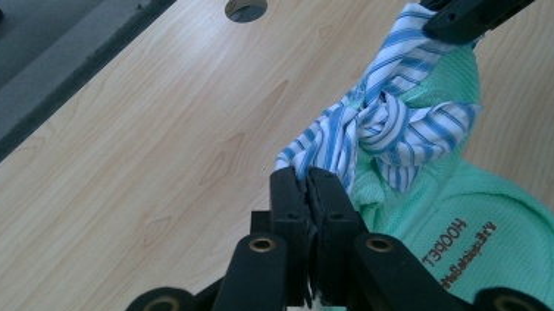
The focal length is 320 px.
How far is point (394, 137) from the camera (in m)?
0.12
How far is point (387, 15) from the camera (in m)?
0.33
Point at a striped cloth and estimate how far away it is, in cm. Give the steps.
Position in the image: (404, 135)
Edges: (352, 88), (434, 158)
Apparent span = sqrt((434 - 352)**2 + (158 - 88)**2) = 108 px
Actual span ~ 4.4 cm
Depth = focal length * actual span / apparent span = 320 * 4.4 / 108 = 13.0 cm
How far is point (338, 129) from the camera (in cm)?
11.8
